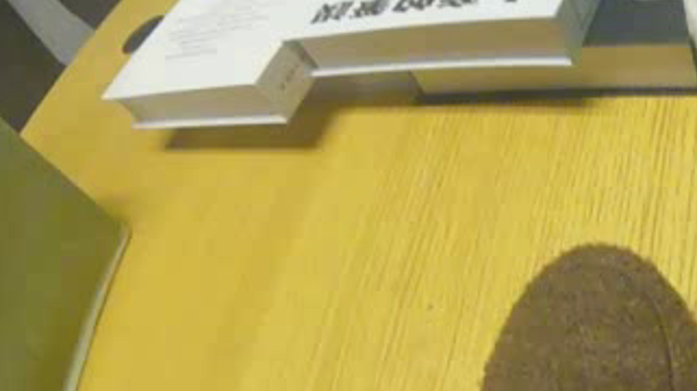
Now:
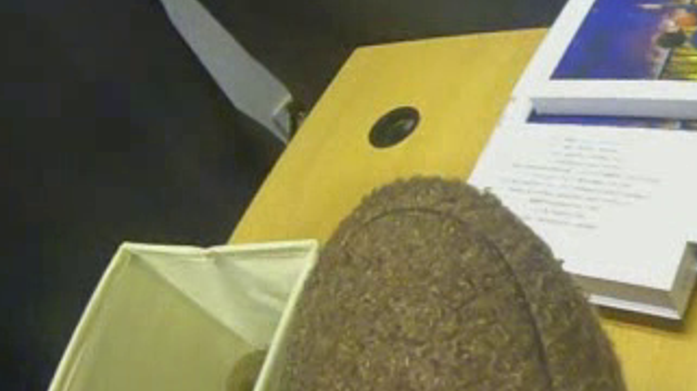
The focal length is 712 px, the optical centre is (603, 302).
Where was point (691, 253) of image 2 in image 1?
[289, 52]
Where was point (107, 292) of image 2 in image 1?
out of view
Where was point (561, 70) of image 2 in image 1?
out of view
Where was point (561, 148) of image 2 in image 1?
out of view
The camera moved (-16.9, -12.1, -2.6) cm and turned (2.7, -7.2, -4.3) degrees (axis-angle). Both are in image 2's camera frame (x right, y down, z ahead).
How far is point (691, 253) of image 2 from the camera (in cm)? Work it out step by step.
In image 1: (289, 52)
Lens distortion: too large to triangulate
Depth ≈ 40.8 cm
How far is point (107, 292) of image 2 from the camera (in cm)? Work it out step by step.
In image 1: out of view, so can't triangulate
Depth ≈ 38.7 cm
